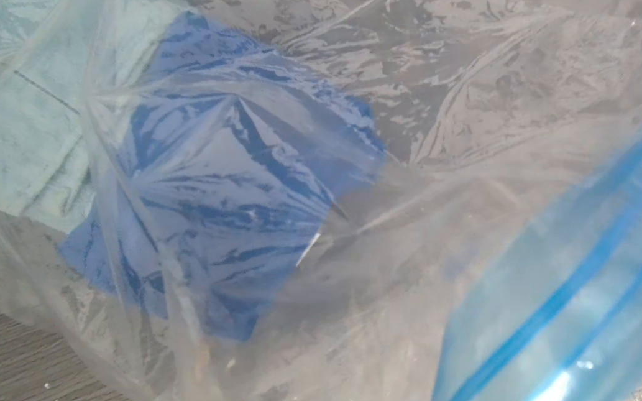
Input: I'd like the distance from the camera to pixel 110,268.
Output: approx. 11.4 inches
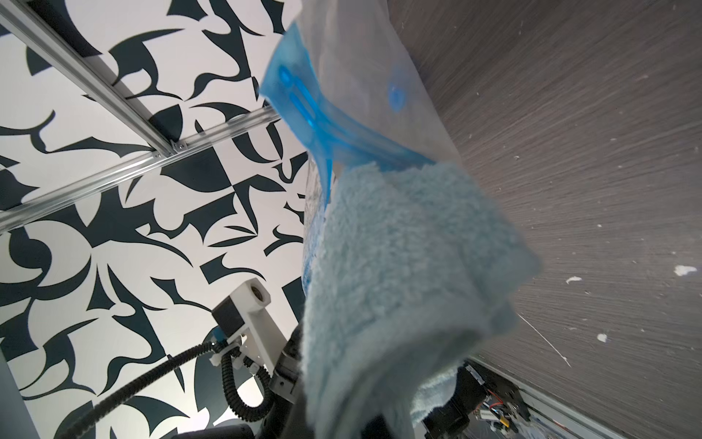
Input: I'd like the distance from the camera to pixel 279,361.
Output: approx. 8.3 inches
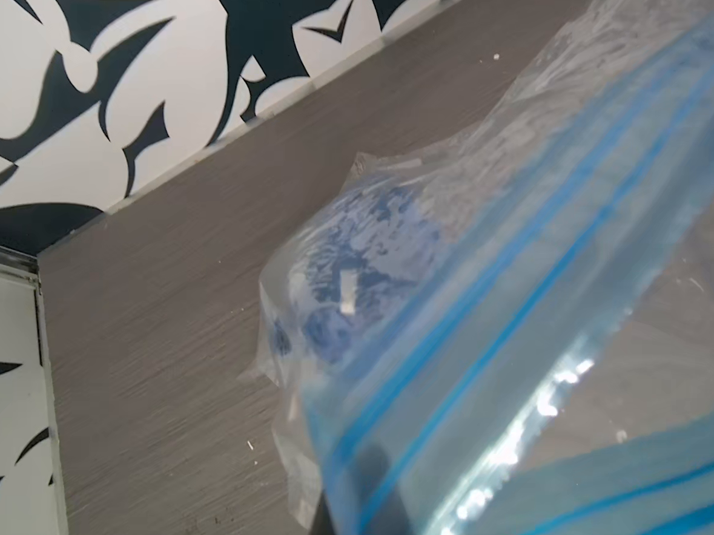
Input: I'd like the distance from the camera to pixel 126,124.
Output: approx. 21.0 inches
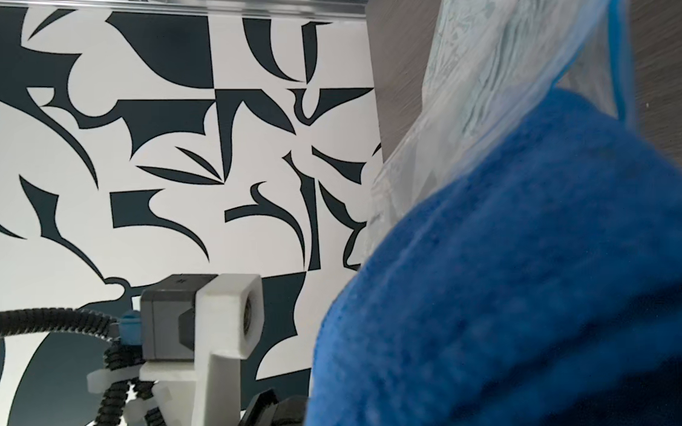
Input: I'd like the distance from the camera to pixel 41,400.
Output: approx. 26.5 inches
